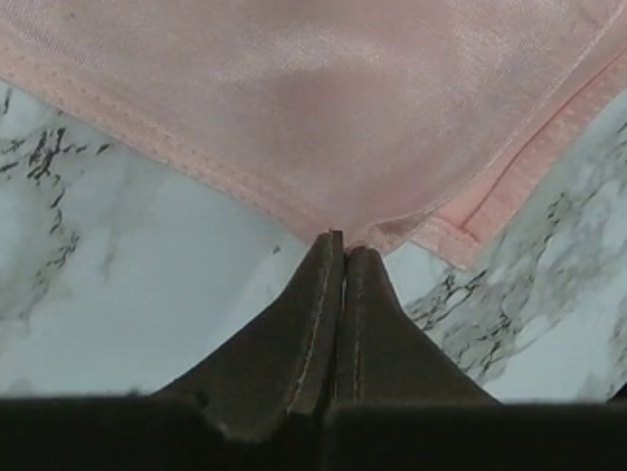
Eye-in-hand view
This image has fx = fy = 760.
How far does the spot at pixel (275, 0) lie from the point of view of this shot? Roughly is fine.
15 centimetres
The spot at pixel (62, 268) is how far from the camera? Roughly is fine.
19 centimetres
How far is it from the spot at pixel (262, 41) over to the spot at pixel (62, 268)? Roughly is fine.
8 centimetres
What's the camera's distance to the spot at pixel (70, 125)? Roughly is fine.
17 centimetres
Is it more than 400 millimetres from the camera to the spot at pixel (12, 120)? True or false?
False
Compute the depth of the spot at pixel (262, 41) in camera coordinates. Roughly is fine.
16 centimetres
